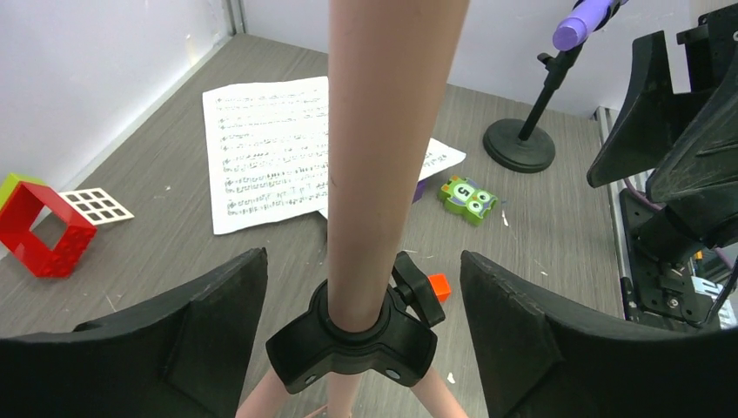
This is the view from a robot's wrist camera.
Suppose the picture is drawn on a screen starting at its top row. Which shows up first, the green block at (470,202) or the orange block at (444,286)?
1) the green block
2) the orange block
1
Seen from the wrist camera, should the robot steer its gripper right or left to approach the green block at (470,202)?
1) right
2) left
1
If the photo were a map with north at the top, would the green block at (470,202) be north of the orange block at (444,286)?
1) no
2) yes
2
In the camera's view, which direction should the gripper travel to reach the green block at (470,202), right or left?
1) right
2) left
1
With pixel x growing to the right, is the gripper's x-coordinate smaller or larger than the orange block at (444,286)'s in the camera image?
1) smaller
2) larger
1
